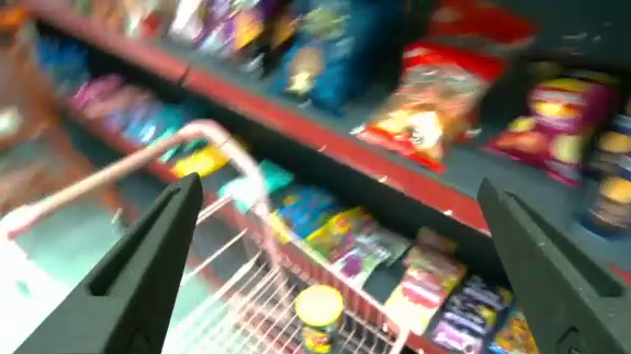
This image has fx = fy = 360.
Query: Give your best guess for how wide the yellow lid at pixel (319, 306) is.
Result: 2.9 inches
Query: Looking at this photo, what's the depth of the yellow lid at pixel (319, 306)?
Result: 21.7 inches
